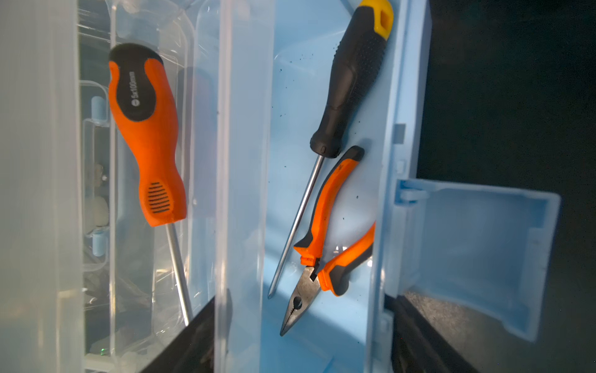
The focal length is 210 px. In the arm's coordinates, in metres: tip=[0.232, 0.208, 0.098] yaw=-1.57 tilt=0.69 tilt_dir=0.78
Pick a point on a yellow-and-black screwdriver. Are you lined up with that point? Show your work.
Yellow-and-black screwdriver: at (361, 48)
Where the gripper would land if lowered straight down: (348, 258)
Error right in the picture ≈ 0.013 m
Error up in the picture ≈ 0.133 m
Picture right, in the arm's axes = (cos(yaw), sin(yaw)) = (cos(-1.57), sin(-1.57)) = (0.001, -1.000)
Picture up, in the arm's axes = (-sin(yaw), cos(yaw)) = (1.000, 0.001)
Move = error right * picture right + error up * picture up = 0.013 * (0.001, -1.000) + 0.133 * (1.000, 0.001) = (0.133, -0.013) m
Target = tip + move = (0.232, 0.208) + (0.133, -0.013) = (0.365, 0.195) m
Length of the move = sqrt(0.133^2 + (-0.013)^2) = 0.134 m
Lined up (within 0.02 m)? 0.134 >= 0.02, so no
